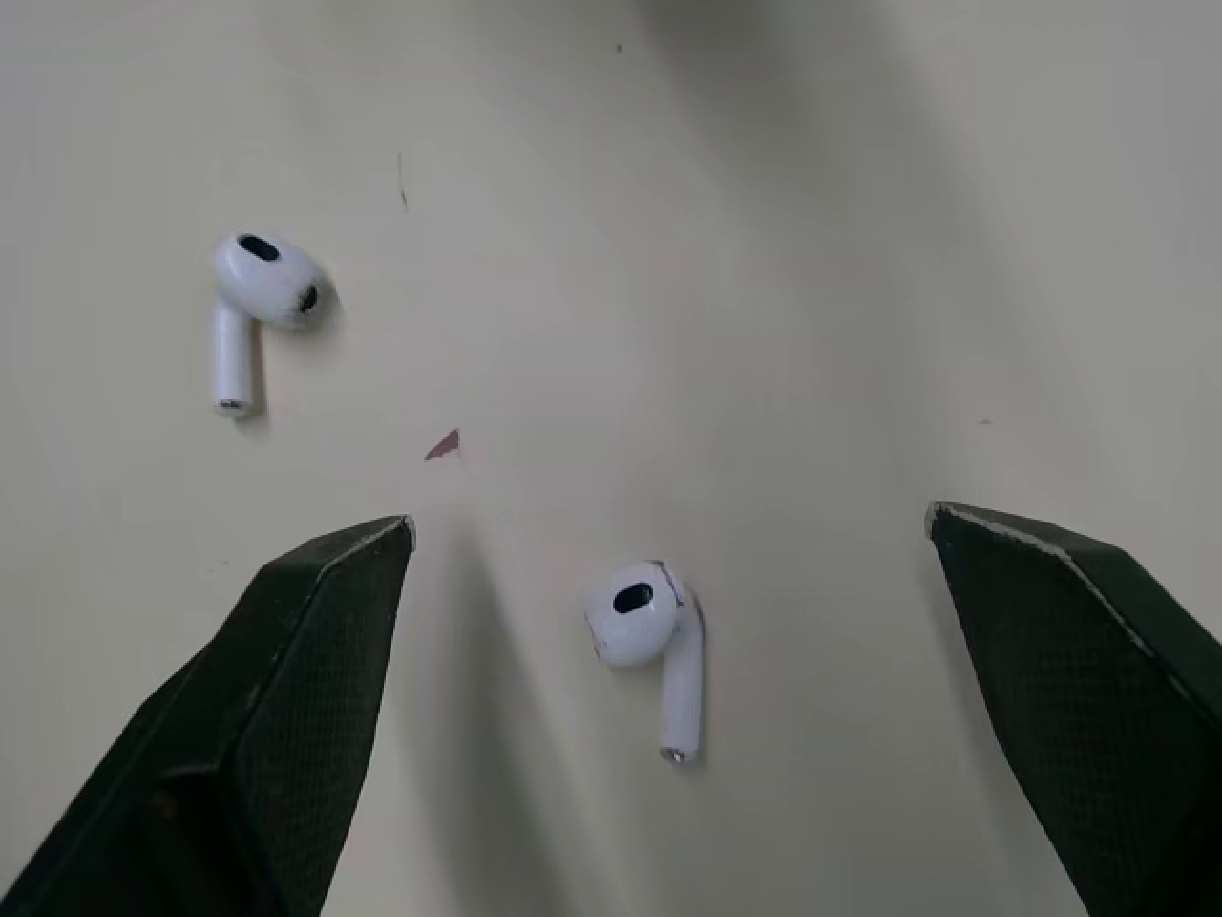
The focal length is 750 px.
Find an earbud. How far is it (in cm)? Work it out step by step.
Pixel: (642, 616)
Edge pixels: (612, 575), (702, 715)
Size in pixels = √((702 − 612)² + (715 − 575)²) = 166 px
Real size ≈ 2.5 cm
Distance from the camera = focal length × real size / size in pixels = 750 × 2.5 / 166 = 11.3 cm
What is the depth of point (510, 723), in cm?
11.7
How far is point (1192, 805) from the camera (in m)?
0.06
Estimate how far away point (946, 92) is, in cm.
13.4
